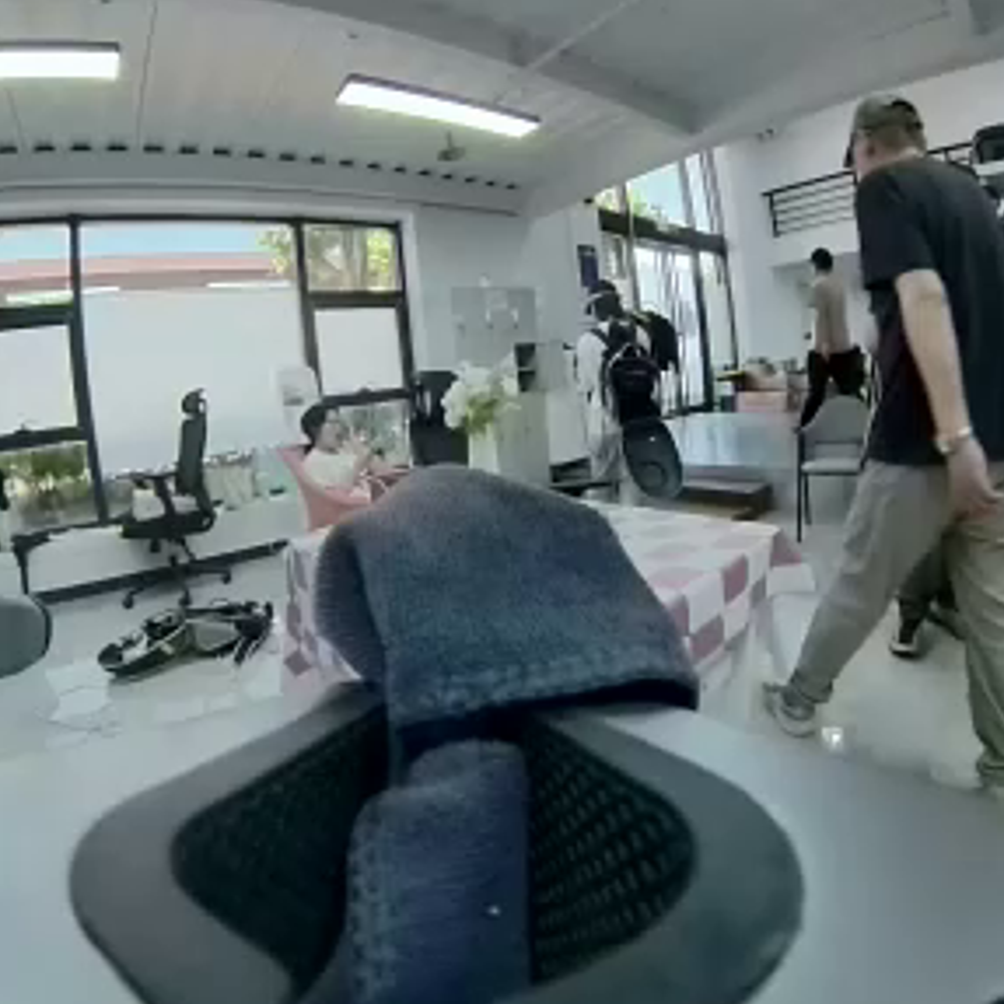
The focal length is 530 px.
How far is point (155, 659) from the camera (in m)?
2.070
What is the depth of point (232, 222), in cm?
375.8
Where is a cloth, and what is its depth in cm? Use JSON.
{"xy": [446, 701], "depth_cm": 7.9}
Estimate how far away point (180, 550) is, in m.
3.132
